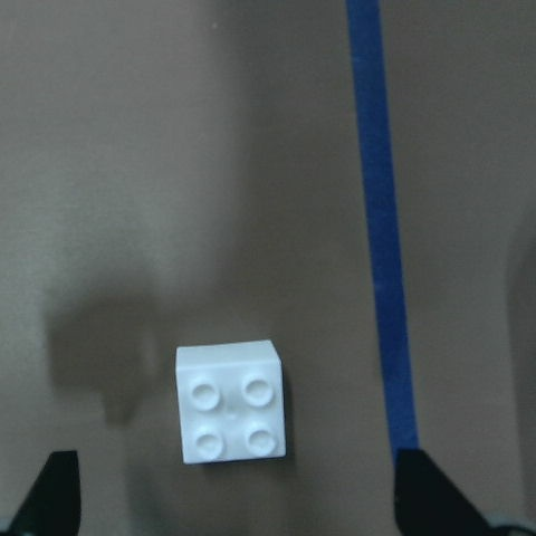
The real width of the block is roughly 3.3 cm.
